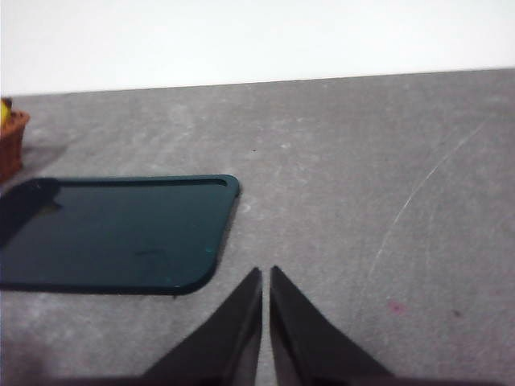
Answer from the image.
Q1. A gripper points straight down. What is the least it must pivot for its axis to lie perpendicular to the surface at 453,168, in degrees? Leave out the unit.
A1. 0

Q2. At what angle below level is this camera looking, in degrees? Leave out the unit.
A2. 34

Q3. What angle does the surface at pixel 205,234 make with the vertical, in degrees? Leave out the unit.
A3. 87

